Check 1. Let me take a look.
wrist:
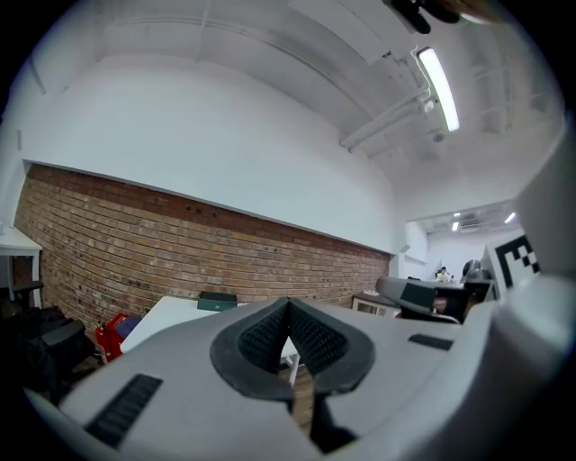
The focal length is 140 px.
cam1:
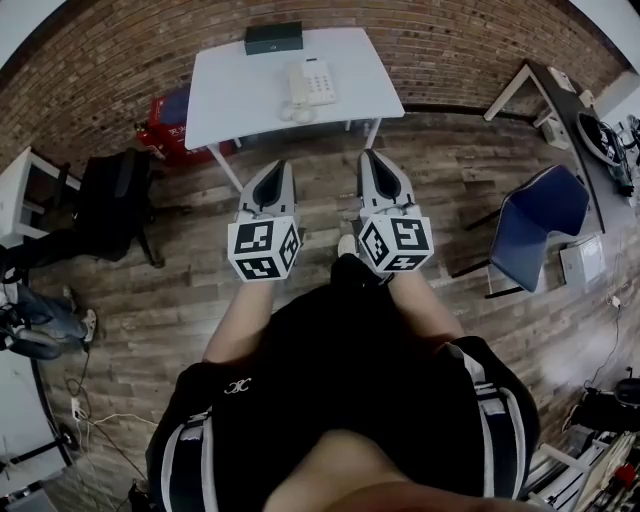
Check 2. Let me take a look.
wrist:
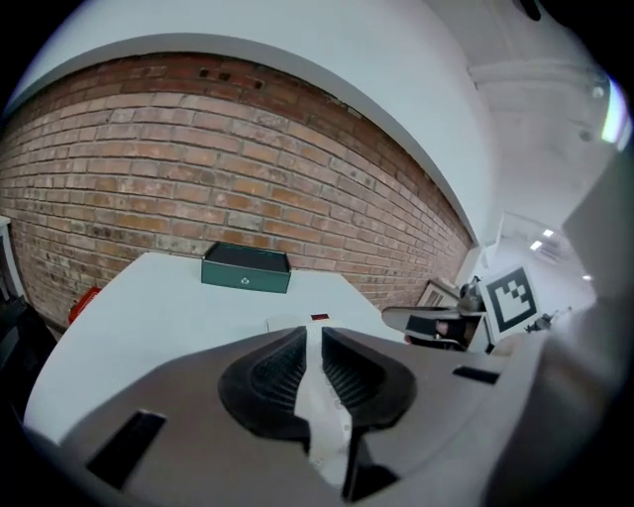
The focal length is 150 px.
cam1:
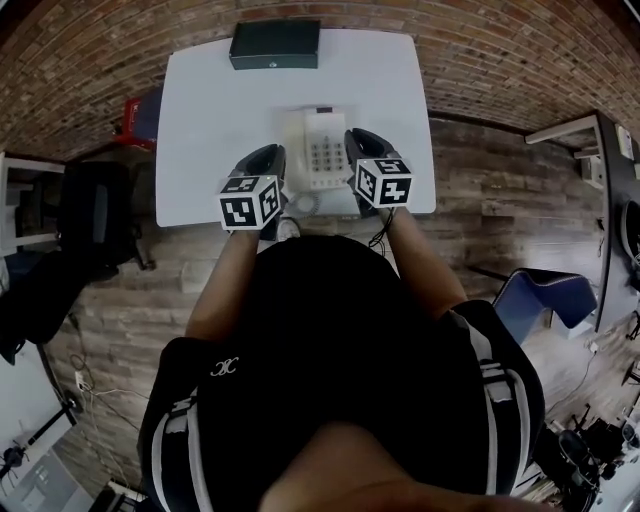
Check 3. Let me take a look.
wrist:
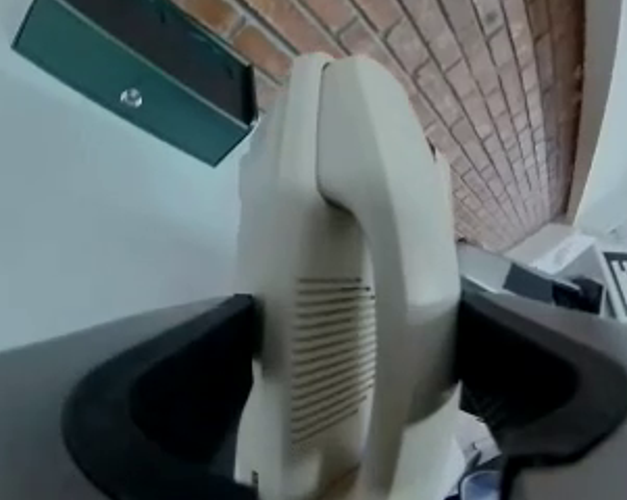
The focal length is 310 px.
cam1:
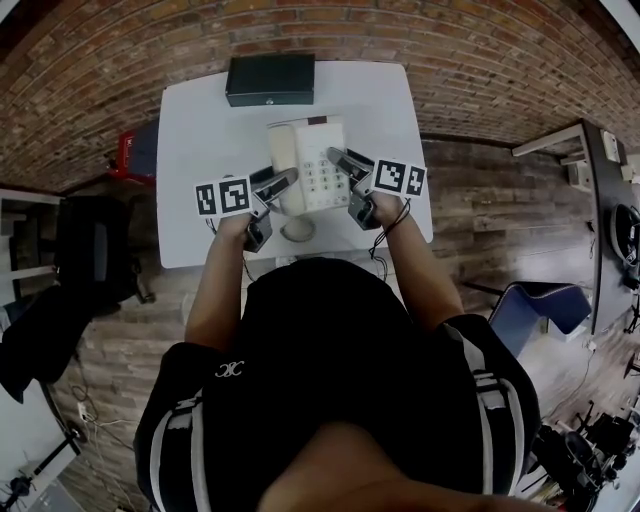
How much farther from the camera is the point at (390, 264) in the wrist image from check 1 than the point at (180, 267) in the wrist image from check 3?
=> 2.11 m
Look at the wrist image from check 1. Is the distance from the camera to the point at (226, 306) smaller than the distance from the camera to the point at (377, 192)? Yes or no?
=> Yes
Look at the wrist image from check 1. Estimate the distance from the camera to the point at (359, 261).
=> 1.78 m
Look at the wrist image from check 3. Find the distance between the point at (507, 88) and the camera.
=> 0.63 m
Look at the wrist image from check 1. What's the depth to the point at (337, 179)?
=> 1.53 m
